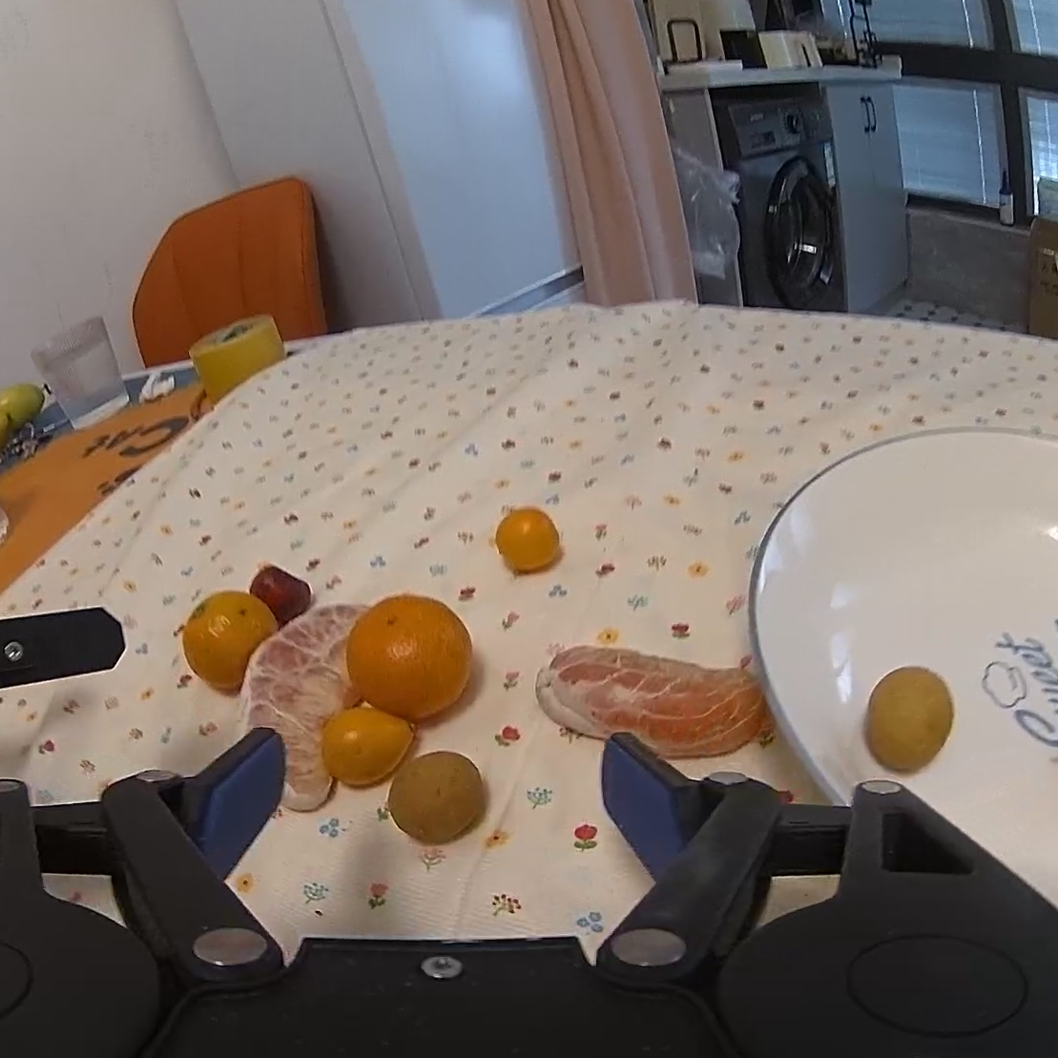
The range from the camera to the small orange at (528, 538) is 28 cm.
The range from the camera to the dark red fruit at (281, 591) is 29 cm.
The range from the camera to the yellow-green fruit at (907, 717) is 16 cm.
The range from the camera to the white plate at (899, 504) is 22 cm.
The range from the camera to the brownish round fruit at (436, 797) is 19 cm.
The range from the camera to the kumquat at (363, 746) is 22 cm.
